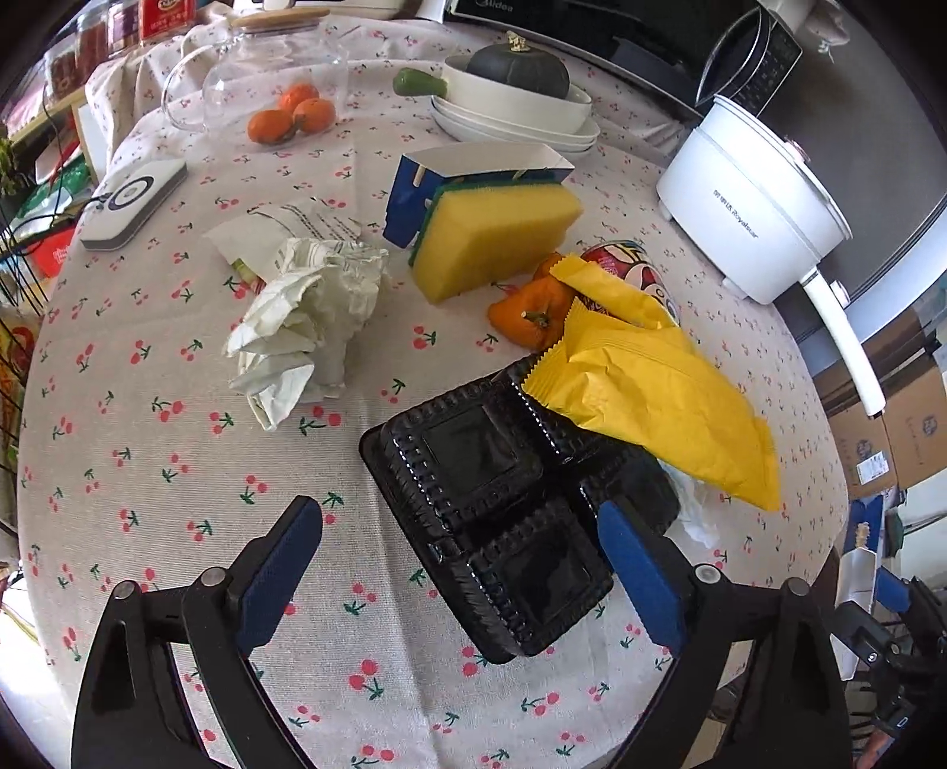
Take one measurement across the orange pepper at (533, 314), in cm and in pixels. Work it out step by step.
Real span ≈ 4.4 cm
Opposite edges: (505, 338), (569, 286)
Span in the image = √((569 − 505)² + (338 − 286)²) = 82 px
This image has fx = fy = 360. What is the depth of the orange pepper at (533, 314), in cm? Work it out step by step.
Depth = focal length × real span ÷ span in the image = 360 × 4.4 ÷ 82 = 19.3 cm
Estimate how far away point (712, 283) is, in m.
0.31
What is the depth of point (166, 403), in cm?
12.7
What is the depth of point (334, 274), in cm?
9.6
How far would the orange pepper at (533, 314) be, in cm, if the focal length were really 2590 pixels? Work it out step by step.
Depth = focal length × real span ÷ span in the image = 2590 × 4.4 ÷ 82 = 139.0 cm
